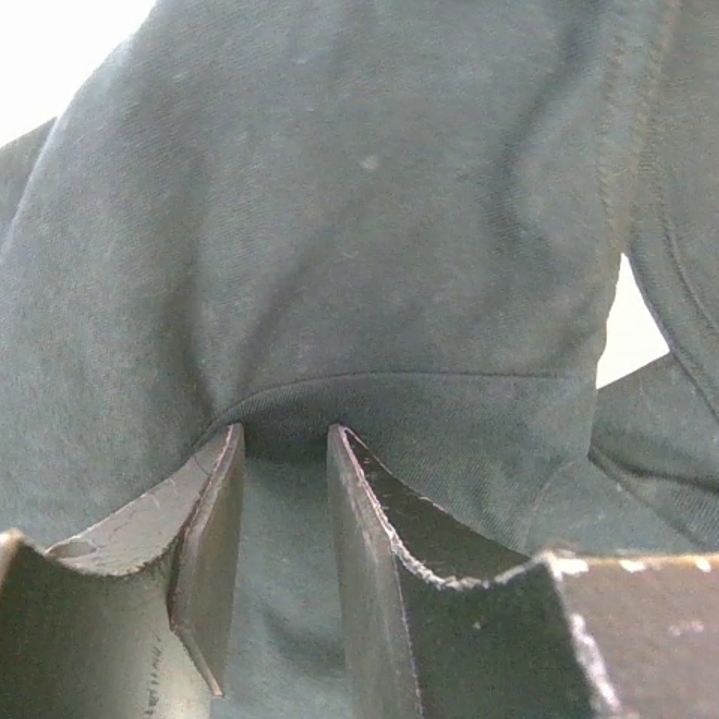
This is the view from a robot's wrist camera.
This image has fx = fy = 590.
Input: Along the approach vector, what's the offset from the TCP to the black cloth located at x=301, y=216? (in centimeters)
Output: 2.6 cm
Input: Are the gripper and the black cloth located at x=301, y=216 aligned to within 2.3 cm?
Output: no
